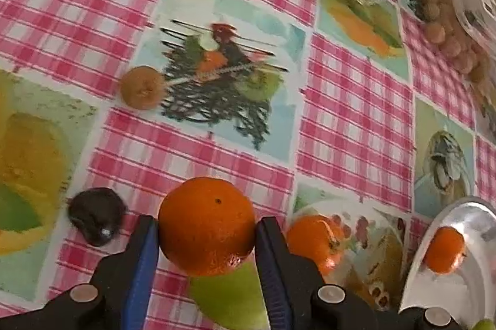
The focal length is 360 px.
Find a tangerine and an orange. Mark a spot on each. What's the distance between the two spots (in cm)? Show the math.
Tangerine: pixel (446, 251), depth: about 22.1 cm
Orange: pixel (204, 219), depth: about 11.4 cm
Offset in the image plane: about 19.8 cm
Depth offset = 22.1 - 11.4 = 10.7 cm
Distance = sqrt(offset in the image plane^2 + depth offset^2) = sqrt(19.8^2 + 10.7^2) = 22.5 cm
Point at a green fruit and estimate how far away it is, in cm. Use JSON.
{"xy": [230, 298], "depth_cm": 15.8}
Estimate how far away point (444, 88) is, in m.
0.328
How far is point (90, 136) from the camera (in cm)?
19.2
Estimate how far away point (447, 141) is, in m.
0.303
